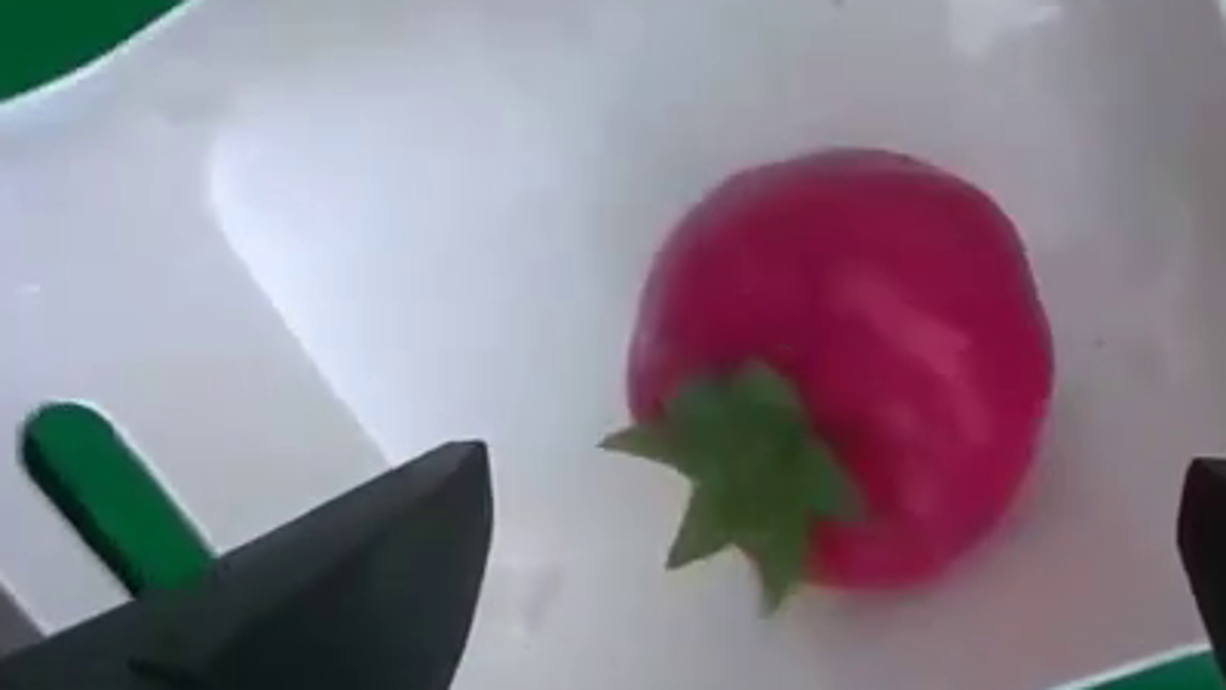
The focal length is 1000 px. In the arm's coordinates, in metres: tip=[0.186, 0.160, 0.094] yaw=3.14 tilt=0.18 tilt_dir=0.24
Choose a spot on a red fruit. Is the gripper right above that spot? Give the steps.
Red fruit: at (844, 332)
Going straight down, the gripper lands at: (872, 342)
Error right in the picture ≈ -0.005 m
Error up in the picture ≈ 0.001 m
Picture right, in the arm's axes = (cos(yaw), sin(yaw)) = (cos(3.14), sin(3.14)) = (-1.000, 0.002)
Picture up, in the arm's axes = (-sin(yaw), cos(yaw)) = (-0.002, -1.000)
Move = error right * picture right + error up * picture up = -0.005 * (-1.000, 0.002) + 0.001 * (-0.002, -1.000) = (0.005, -0.001) m
Target = tip + move = (0.186, 0.160) + (0.005, -0.001) = (0.191, 0.159) m
Distance to move = sqrt(0.005^2 + (-0.001)^2) = 0.005 m
Lined up (within 0.02 m)? 0.005 < 0.02, so yes
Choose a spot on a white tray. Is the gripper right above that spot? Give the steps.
White tray: at (283, 240)
Going straight down, the gripper lands at: (872, 342)
Error right in the picture ≈ -0.130 m
Error up in the picture ≈ -0.007 m (measured in the arm's xy plane; from this camera angle, the point appears above the landing spot)
Picture right, in the arm's axes = (cos(yaw), sin(yaw)) = (cos(3.14), sin(3.14)) = (-1.000, 0.002)
Picture up, in the arm's axes = (-sin(yaw), cos(yaw)) = (-0.002, -1.000)
Move = error right * picture right + error up * picture up = -0.130 * (-1.000, 0.002) + (-0.007) * (-0.002, -1.000) = (0.130, 0.007) m
Target = tip + move = (0.186, 0.160) + (0.130, 0.007) = (0.316, 0.167) m
Distance to move = sqrt(0.130^2 + 0.007^2) = 0.130 m
Lined up (within 0.02 m)? 0.130 >= 0.02, so no
